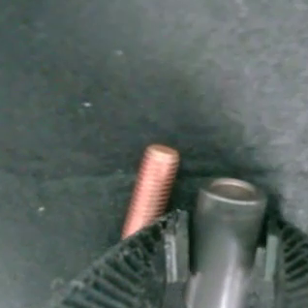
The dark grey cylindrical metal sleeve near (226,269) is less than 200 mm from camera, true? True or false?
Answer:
True.
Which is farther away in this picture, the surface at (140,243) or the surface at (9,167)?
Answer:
The surface at (9,167) is the more distant one.
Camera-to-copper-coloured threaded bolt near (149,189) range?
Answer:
Maybe 139 mm.
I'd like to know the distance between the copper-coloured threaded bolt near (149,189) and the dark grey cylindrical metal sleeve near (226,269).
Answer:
That's roughly 35 mm.
